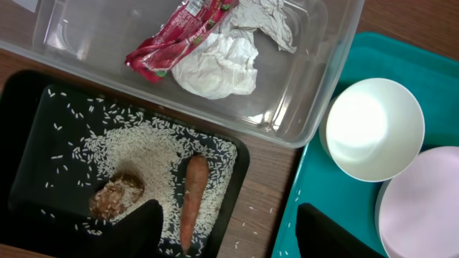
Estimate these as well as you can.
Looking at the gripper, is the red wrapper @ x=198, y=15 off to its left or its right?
Easy: left.
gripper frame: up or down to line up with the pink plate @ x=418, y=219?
For pointing at the pink plate @ x=418, y=219, the required vertical shift in the gripper's frame is down.
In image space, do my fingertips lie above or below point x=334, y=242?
The fingertips appear above point x=334, y=242 in the picture.
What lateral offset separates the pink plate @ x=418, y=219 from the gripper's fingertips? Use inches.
10.4 in to the right, roughly.
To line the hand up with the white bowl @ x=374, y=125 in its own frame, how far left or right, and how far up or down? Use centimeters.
To line the gripper up with the white bowl @ x=374, y=125 in its own frame, it should move 19.3 cm to the right and 6.0 cm down.
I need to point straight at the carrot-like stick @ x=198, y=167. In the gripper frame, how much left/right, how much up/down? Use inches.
You'd move 1.5 in to the left and 3.4 in down.
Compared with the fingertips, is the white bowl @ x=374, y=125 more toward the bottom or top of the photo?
The white bowl @ x=374, y=125 is nearer the top of the photo than the fingertips.
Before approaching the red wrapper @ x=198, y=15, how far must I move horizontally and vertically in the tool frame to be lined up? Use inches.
In the tool frame, pointing the fingers straight at the red wrapper @ x=198, y=15 calls for a shift of 1.4 in to the left and 2.9 in up.
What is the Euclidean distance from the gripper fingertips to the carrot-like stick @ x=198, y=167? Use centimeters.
18.1 cm from the fingertips.
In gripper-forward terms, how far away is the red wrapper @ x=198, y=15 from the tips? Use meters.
Approx. 0.223 m.
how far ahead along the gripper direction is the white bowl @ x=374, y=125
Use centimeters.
The white bowl @ x=374, y=125 is 21.1 cm ahead.
